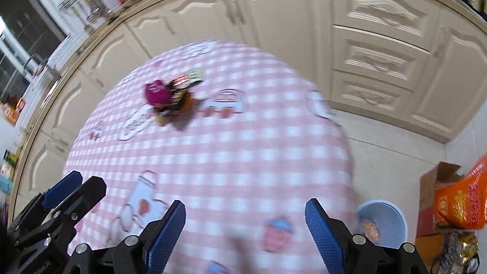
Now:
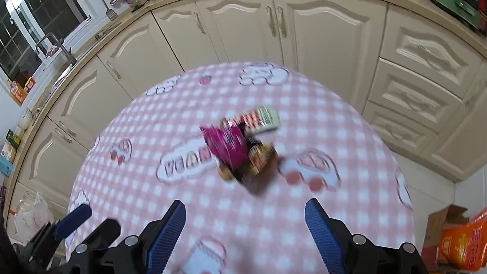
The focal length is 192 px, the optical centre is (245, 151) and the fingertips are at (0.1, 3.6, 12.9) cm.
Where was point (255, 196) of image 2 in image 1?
[180, 131]
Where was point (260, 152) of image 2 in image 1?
[179, 94]
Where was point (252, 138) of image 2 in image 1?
[176, 88]
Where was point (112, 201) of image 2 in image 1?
[89, 168]
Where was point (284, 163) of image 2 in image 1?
[203, 103]
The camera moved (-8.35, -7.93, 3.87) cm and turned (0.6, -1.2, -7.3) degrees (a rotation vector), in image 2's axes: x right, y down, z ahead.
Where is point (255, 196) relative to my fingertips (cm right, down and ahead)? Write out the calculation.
In image 1: (180, 131)
Lens distortion: small
Corrected for the turn = (180, 131) rotated by (-0.6, 1.2, 7.3) degrees = (187, 125)
Parallax in y = 125 - 196 = -71 px
Pixels from centre = 125 - 151 = -26 px
Depth = (focal length * move down - pixels from centre * move ahead) / parallax = (192 * (-7.93) - (-26) * 3.87) / (-71) = (-1522.56 - (-100.62)) / (-71) = -1421.94 / (-71) = 20.0 cm
Right of the camera = (x - centre x) * depth / focal length = (255 - 245) * 20.0 / 192 = 1.0 cm
Down from the camera = (y - centre y) * depth / focal length = (196 - 151) * 20.0 / 192 = 4.7 cm
Offset = (right, down, depth) - fingertips = (1.0, 4.7, 20.0) - (0.1, 3.6, 12.9) = (0.9, 1.1, 7.1) cm
Between the fingers? no
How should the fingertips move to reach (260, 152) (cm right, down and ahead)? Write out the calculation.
In image 1: (179, 94)
Lens distortion: too large to triangulate
Depth by eye ~ 18.9 cm
Right of the camera = (x - centre x) * depth / focal length = (260 - 245) * 18.9 / 192 = 1.5 cm
Down from the camera = (y - centre y) * depth / focal length = (152 - 151) * 18.9 / 192 = 0.1 cm
Offset = (right, down, depth) - fingertips = (1.5, 0.1, 18.9) - (0.1, 3.6, 12.9) = (1.4, -3.5, 6.0) cm
Between the fingers? no
